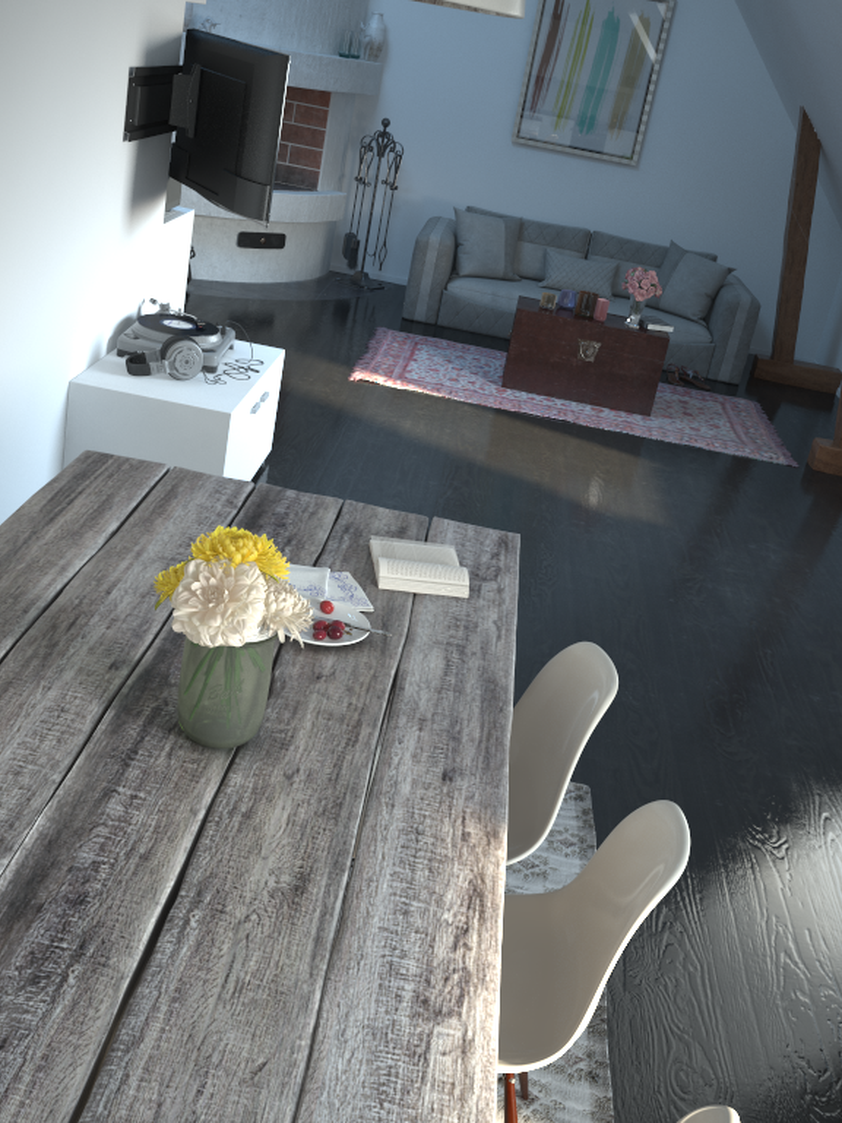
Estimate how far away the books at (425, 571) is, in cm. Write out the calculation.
Opposite edges: (373, 562), (468, 572)
Physical size ≈ 21.8 cm
Size in the image = √((468 - 373)² + (572 - 562)²) = 96 px
Focal length ≈ 1300 px
Distance from the camera = focal length × physical size / size in the image = 1300 × 21.8 / 96 = 295.2 cm
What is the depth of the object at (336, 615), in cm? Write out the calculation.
Opposite edges: (291, 632), (369, 631)
Physical size ≈ 15.5 cm
Size in the image = √((369 - 291)² + (632 - 631)²) = 78 px
Distance from the camera = focal length × physical size / size in the image = 1300 × 15.5 / 78 = 258.3 cm
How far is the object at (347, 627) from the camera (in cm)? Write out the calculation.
Opposite edges: (313, 630), (387, 631)
Physical size ≈ 14.7 cm
Size in the image = √((387 - 313)² + (631 - 630)²) = 74 px
Distance from the camera = focal length × physical size / size in the image = 1300 × 14.7 / 74 = 258.2 cm
